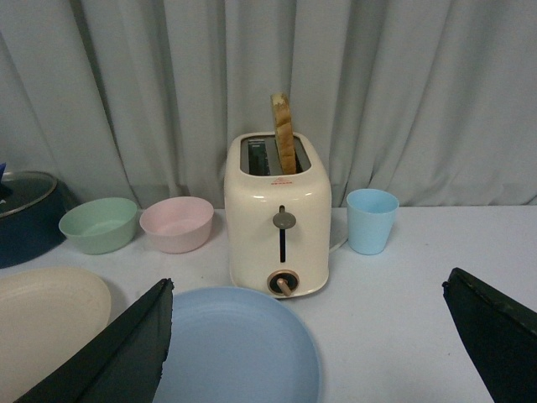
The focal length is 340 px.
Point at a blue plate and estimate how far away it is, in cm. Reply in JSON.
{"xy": [241, 348], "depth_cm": 37.4}
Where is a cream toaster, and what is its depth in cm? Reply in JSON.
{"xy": [278, 213], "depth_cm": 36.1}
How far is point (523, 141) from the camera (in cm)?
54.9
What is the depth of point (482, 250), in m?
0.53
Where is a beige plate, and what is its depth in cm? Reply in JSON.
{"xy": [54, 308], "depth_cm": 42.7}
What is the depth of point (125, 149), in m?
0.56
